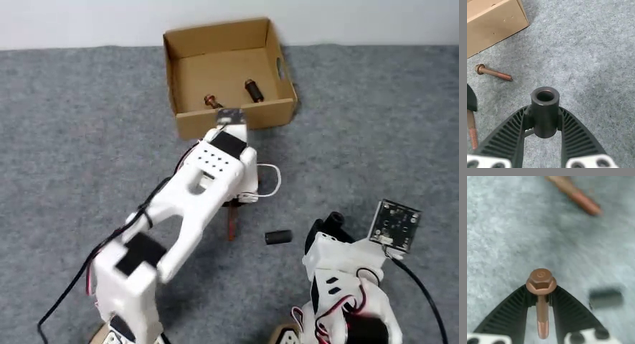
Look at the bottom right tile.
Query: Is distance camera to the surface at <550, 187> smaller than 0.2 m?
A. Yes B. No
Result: A.
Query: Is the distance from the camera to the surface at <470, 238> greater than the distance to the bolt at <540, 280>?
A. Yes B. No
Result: A.
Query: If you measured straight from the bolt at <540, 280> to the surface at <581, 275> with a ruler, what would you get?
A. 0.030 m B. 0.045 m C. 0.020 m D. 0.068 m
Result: D.
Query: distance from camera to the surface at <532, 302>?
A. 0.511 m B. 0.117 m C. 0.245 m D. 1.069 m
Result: B.
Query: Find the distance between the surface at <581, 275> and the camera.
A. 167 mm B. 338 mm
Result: A.
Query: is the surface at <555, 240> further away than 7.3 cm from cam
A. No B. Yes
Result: B.
